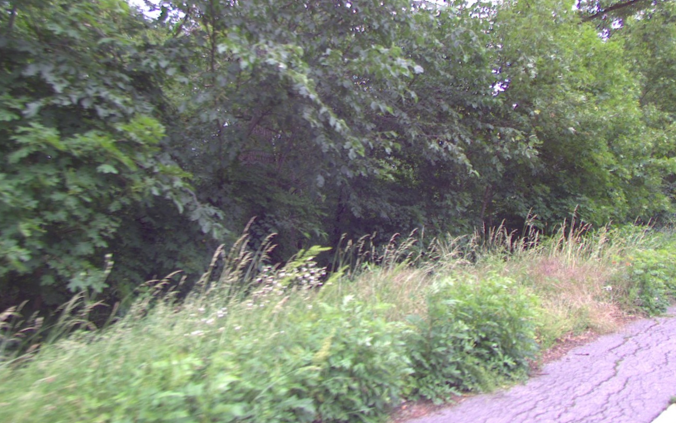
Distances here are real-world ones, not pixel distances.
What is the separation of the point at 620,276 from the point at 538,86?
4119 millimetres

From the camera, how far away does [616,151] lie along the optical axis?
14622mm

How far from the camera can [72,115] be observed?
16.7ft

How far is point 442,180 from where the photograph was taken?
1112 centimetres

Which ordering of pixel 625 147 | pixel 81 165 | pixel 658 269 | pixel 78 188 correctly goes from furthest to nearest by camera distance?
pixel 625 147 → pixel 658 269 → pixel 78 188 → pixel 81 165

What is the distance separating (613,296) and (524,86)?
4.50 m

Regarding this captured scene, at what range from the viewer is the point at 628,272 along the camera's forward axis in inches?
298

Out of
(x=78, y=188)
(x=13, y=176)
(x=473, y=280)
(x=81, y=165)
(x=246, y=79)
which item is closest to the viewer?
(x=13, y=176)

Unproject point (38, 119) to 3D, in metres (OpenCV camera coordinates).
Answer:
(-2.89, -0.86, 4.87)

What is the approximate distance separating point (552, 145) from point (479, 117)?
358cm

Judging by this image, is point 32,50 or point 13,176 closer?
point 13,176

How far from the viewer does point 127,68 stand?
528 cm

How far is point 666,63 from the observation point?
17.9 metres

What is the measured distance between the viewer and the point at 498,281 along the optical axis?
678cm

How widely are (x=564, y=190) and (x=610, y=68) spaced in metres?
3.04

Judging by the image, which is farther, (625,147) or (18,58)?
(625,147)

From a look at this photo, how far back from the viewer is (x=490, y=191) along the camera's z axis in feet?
45.8

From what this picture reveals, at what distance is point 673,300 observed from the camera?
795 centimetres

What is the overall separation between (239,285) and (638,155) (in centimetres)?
1417

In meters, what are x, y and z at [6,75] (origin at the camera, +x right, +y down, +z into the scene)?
(-3.12, -1.23, 4.73)

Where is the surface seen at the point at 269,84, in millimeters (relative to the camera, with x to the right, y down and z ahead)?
(-761, -1350, 5732)

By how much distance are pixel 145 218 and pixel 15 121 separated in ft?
6.02

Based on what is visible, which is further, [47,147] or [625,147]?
[625,147]
